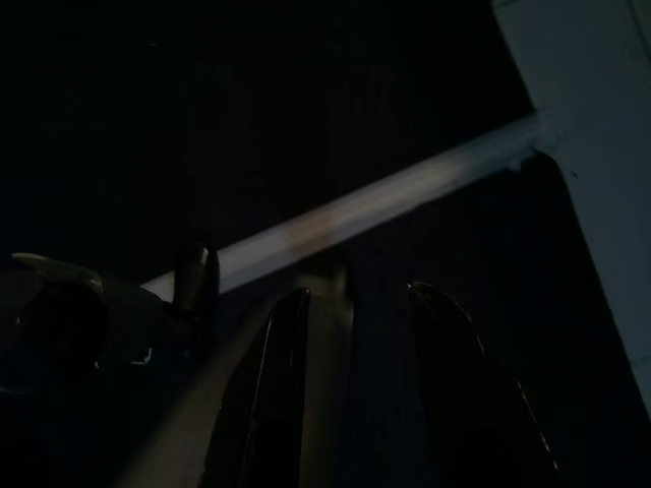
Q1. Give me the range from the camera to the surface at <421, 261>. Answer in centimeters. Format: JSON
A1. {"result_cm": 66.7}

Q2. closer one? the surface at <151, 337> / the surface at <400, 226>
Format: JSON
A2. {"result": "surface at <151, 337>"}

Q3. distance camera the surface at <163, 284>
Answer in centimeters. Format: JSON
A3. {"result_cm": 68.6}

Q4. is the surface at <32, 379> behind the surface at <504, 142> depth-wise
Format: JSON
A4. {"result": false}

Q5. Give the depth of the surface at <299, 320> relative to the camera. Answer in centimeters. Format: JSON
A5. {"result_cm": 9.1}

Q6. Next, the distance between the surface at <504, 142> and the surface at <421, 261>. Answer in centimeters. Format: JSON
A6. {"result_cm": 23.7}

